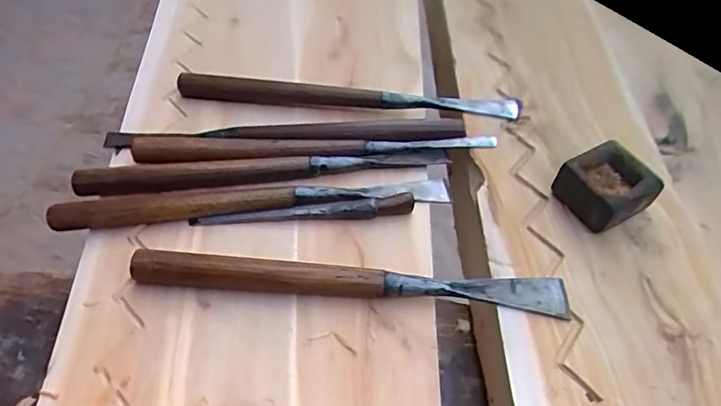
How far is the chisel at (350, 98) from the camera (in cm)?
39.8
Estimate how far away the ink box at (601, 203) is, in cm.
33.6
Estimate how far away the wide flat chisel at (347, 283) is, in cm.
29.9
